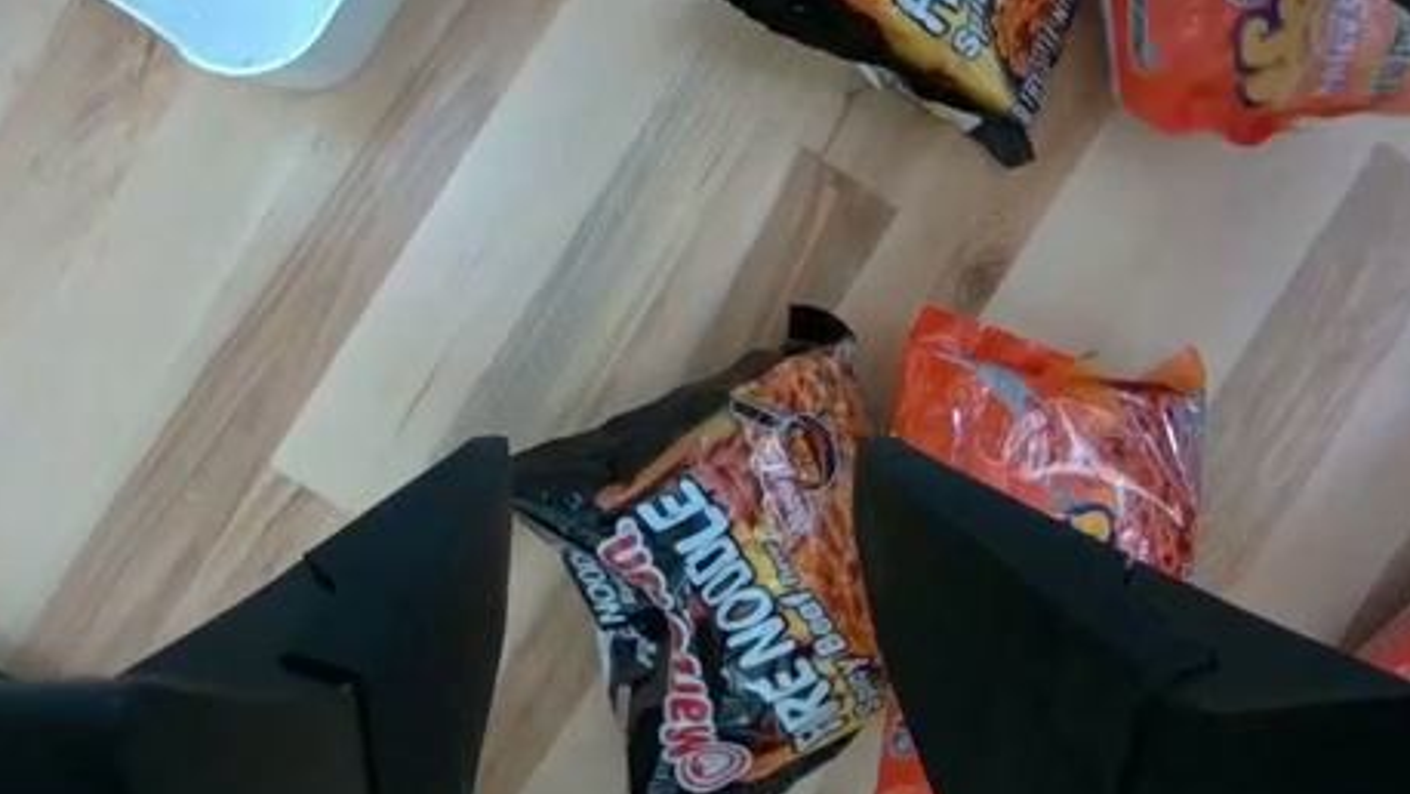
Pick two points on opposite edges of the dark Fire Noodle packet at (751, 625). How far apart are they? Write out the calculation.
Physical size ≈ 12.5 cm
Opposite edges: (675, 393), (802, 779)
Apparent size = √((802 − 675)² + (779 − 393)²) = 406 px
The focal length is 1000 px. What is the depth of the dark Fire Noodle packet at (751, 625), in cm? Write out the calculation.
Distance from the camera = focal length × physical size ÷ apparent size = 1000 × 12.5 ÷ 406 = 30.8 cm
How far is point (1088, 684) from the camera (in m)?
0.064
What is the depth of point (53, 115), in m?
0.317
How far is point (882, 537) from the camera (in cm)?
9.7
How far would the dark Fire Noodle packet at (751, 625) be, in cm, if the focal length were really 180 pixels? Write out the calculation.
Distance from the camera = focal length × physical size ÷ apparent size = 180 × 12.5 ÷ 406 = 5.5 cm
